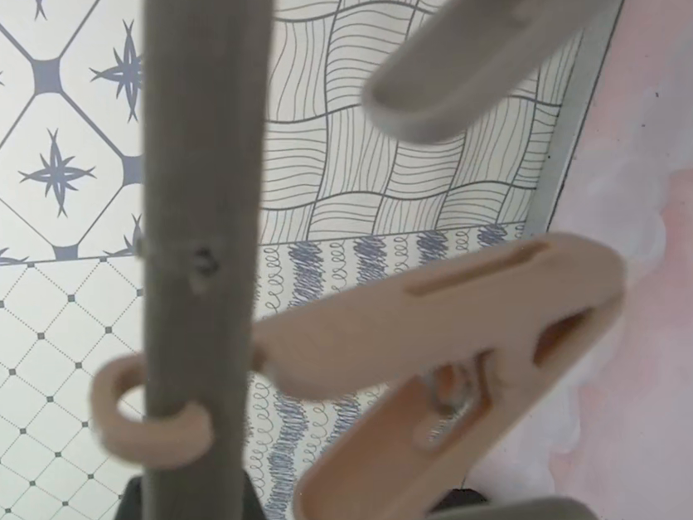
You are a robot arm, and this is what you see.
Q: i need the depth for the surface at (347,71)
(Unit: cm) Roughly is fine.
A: 40
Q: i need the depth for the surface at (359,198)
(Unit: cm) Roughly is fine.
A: 46
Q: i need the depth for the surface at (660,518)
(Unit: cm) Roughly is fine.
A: 45
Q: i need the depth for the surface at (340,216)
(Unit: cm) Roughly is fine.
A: 47
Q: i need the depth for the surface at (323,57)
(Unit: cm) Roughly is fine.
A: 39
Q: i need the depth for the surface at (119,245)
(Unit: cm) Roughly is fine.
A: 40
